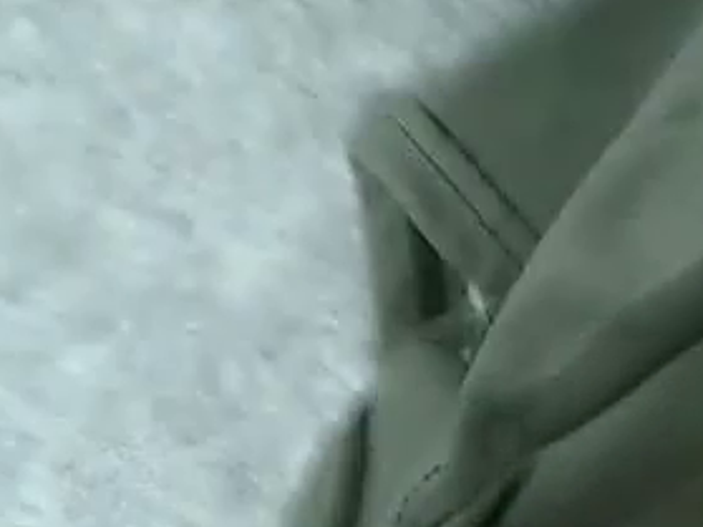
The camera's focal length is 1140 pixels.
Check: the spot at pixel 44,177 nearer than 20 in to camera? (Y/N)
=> Y
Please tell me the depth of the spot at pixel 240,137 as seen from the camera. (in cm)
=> Looks like 27.3 cm.
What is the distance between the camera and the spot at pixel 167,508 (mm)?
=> I'd say 288 mm.
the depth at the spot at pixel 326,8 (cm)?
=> Looks like 26.5 cm.
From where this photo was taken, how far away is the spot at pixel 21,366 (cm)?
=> About 30.0 cm.
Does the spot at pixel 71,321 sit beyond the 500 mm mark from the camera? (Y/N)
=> N
